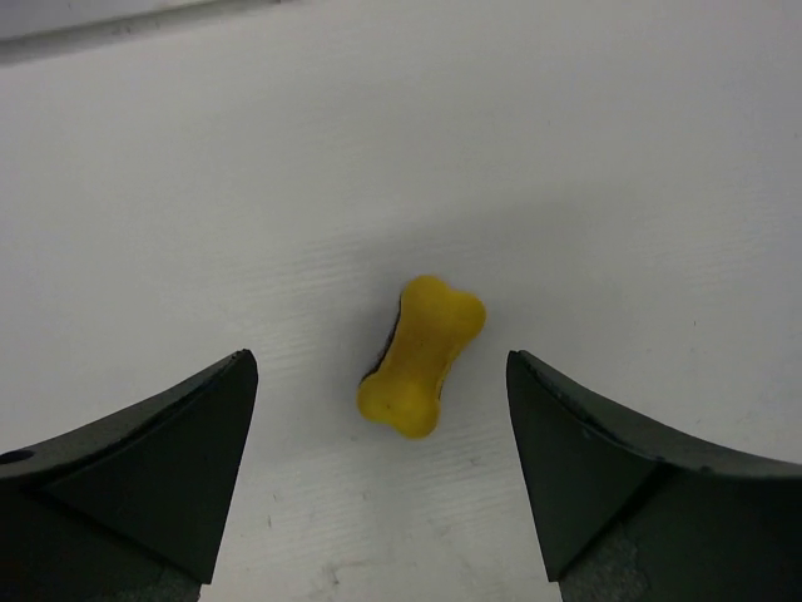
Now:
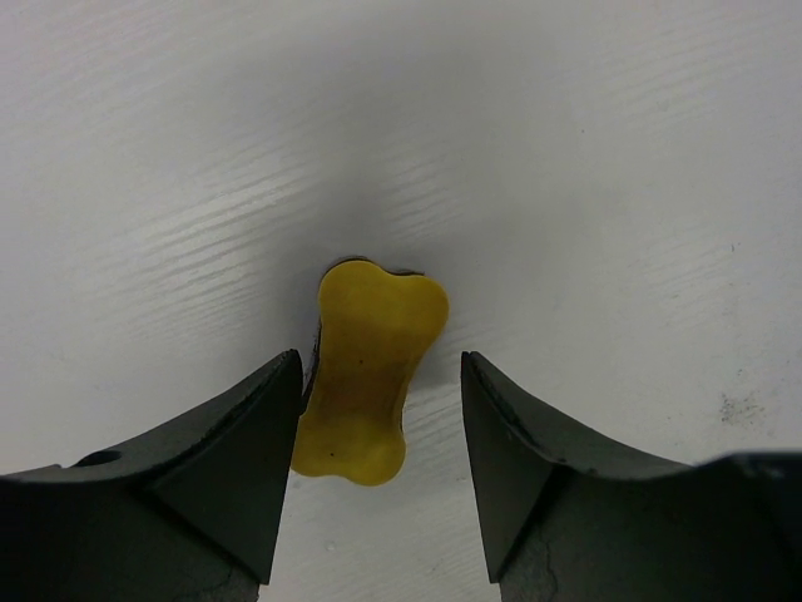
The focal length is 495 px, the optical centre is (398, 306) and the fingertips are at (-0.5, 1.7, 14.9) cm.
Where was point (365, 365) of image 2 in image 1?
[424, 347]
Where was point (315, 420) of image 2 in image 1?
[383, 379]
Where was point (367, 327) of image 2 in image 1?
[430, 321]
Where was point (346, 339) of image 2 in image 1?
[415, 326]
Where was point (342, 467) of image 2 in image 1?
[394, 418]
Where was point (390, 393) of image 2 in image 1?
[436, 370]
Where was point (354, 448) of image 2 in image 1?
[404, 406]
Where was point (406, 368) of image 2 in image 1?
[450, 354]
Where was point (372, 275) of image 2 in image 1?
[441, 287]
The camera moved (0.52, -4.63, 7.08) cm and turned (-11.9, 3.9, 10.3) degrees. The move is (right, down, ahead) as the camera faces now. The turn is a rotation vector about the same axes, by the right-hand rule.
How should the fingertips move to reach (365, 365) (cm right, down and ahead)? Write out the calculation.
Same point in image 1: (424, 347)
Lens distortion: small
Corrected for the turn = (424, 347) rotated by (11.9, -3.9, -10.3) degrees = (388, 242)
Disparity in y = 242 - 365 = -123 px
Pixels from centre = 242 - 306 = -64 px
Depth = (focal length * move down - pixels from centre * move ahead) / disparity = (495 * (-4.63) - (-64) * 7.08) / (-123) = (-2291.85 - (-453.12)) / (-123) = -1838.73 / (-123) = 14.9 cm
Right of the camera = (x - centre x) * depth / focal length = (365 - 398) * 14.9 / 495 = -1.0 cm
Down from the camera = (y - centre y) * depth / focal length = (365 - 306) * 14.9 / 495 = 1.8 cm
Offset = (right, down, depth) - fingertips = (-1.0, 1.8, 14.9) - (-0.5, 1.7, 14.9) = (-0.5, 0.1, 0.0) cm
Between the fingers? yes
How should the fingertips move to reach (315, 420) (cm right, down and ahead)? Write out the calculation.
Same point in image 1: (383, 379)
Lens distortion: small
Corrected for the turn = (383, 379) rotated by (11.9, -3.9, -10.3) degrees = (354, 281)
Disparity in y = 281 - 420 = -139 px
Pixels from centre = 281 - 306 = -25 px
Depth = (focal length * move down - pixels from centre * move ahead) / disparity = (495 * (-4.63) - (-25) * 7.08) / (-139) = (-2291.85 - (-177)) / (-139) = -2114.85 / (-139) = 15.2 cm
Right of the camera = (x - centre x) * depth / focal length = (315 - 398) * 15.2 / 495 = -2.5 cm
Down from the camera = (y - centre y) * depth / focal length = (420 - 306) * 15.2 / 495 = 3.5 cm
Offset = (right, down, depth) - fingertips = (-2.5, 3.5, 15.2) - (-0.5, 1.7, 14.9) = (-2.0, 1.8, 0.3) cm
Between the fingers? maybe
